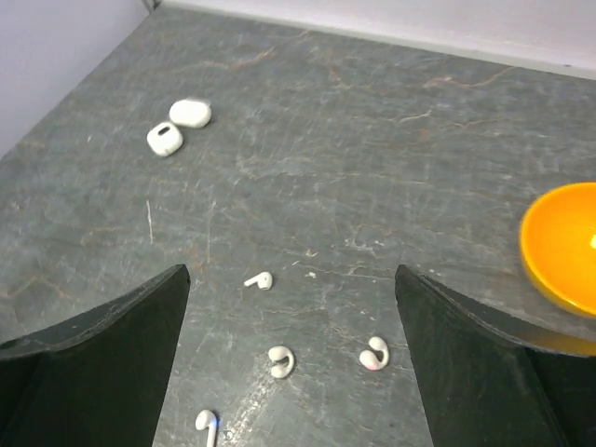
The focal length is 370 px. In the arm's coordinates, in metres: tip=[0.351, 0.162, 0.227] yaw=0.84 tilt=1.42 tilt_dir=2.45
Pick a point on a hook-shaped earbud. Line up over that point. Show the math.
Hook-shaped earbud: pixel (369, 358)
Going straight down, the gripper lands at: (348, 368)
Offset right in the picture: about 0.019 m
Offset up in the picture: about 0.007 m
Picture right, in the arm's axes = (cos(yaw), sin(yaw)) = (cos(0.84), sin(0.84)) = (0.667, 0.745)
Picture up, in the arm's axes = (-sin(yaw), cos(yaw)) = (-0.745, 0.667)
Move = offset right * picture right + offset up * picture up = 0.019 * (0.667, 0.745) + 0.007 * (-0.745, 0.667) = (0.007, 0.019) m
Target = tip + move = (0.351, 0.162) + (0.007, 0.019) = (0.358, 0.181) m
Distance to move = sqrt(0.007^2 + 0.019^2) = 0.02025 m
Lined up to begin with (within 0.02 m)? 0.02025 >= 0.02, so no
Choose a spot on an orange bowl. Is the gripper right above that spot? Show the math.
Orange bowl: pixel (557, 232)
Going straight down, the gripper lands at: (348, 368)
Offset right in the picture: about 0.189 m
Offset up in the picture: about 0.094 m
Picture right, in the arm's axes = (cos(yaw), sin(yaw)) = (cos(0.84), sin(0.84)) = (0.667, 0.745)
Picture up, in the arm's axes = (-sin(yaw), cos(yaw)) = (-0.745, 0.667)
Move = offset right * picture right + offset up * picture up = 0.189 * (0.667, 0.745) + 0.094 * (-0.745, 0.667) = (0.056, 0.204) m
Target = tip + move = (0.351, 0.162) + (0.056, 0.204) = (0.407, 0.366) m
Distance to move = sqrt(0.056^2 + 0.204^2) = 0.212 m
Lined up (within 0.02 m)? 0.212 >= 0.02, so no
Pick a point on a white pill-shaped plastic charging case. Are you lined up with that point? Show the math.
White pill-shaped plastic charging case: pixel (189, 112)
Going straight down, the gripper lands at: (348, 368)
Offset right in the picture: about -0.196 m
Offset up in the picture: about 0.349 m
Picture right, in the arm's axes = (cos(yaw), sin(yaw)) = (cos(0.84), sin(0.84)) = (0.667, 0.745)
Picture up, in the arm's axes = (-sin(yaw), cos(yaw)) = (-0.745, 0.667)
Move = offset right * picture right + offset up * picture up = -0.196 * (0.667, 0.745) + 0.349 * (-0.745, 0.667) = (-0.391, 0.087) m
Target = tip + move = (0.351, 0.162) + (-0.391, 0.087) = (-0.040, 0.249) m
Distance to move = sqrt((-0.391)^2 + 0.087^2) = 0.401 m
Lined up (within 0.02 m)? 0.401 >= 0.02, so no
